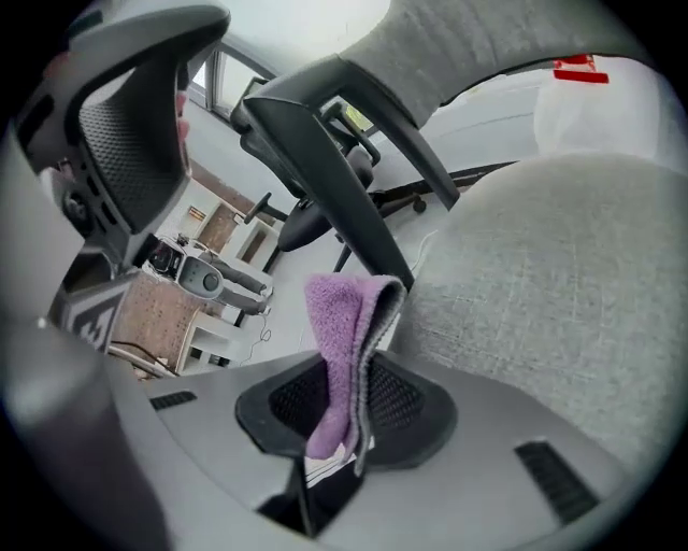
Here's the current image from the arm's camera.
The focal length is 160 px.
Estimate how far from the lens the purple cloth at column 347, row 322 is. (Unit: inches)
Maybe 3.7 inches.
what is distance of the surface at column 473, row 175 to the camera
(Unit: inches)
Depth: 24.5 inches.
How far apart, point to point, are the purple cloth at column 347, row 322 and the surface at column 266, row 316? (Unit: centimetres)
211.1 centimetres or so.
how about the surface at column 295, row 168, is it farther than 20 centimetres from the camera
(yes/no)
no
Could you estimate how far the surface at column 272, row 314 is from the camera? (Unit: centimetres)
It's 175.8 centimetres away.
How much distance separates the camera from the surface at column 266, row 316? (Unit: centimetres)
Estimated at 186.7 centimetres.
